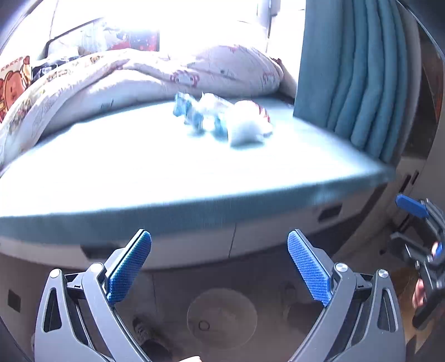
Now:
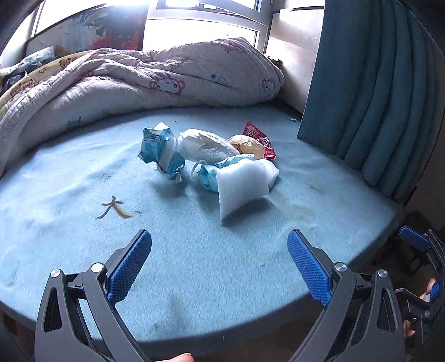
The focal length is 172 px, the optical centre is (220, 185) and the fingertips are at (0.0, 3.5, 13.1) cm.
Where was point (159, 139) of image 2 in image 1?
[187, 102]
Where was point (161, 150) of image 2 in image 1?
[188, 109]
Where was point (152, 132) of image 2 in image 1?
[182, 97]
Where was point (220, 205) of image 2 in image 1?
[229, 135]
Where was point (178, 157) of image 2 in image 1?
[199, 115]
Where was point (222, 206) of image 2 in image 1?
[231, 136]
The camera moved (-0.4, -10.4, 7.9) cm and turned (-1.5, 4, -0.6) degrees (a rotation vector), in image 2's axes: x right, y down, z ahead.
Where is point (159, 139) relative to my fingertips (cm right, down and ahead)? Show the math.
Same point in image 1: (187, 102)
Lens distortion: too large to triangulate
Depth by eye ≈ 19.2 cm
Right of the camera ≈ -7.4 cm
Down from the camera ≈ -5.5 cm
Offset = (right, down, depth) - fingertips = (-7.4, -5.5, 19.2) - (0.0, 3.5, 13.1) = (-7.4, -9.0, 6.1) cm
Between the fingers? no
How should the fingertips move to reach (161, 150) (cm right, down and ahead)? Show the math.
Same point in image 1: (188, 109)
Lens distortion: too large to triangulate
Depth by eye ≈ 19.9 cm
Right of the camera ≈ -7.3 cm
Down from the camera ≈ -4.3 cm
Offset = (right, down, depth) - fingertips = (-7.3, -4.3, 19.9) - (0.0, 3.5, 13.1) = (-7.3, -7.8, 6.8) cm
Between the fingers? no
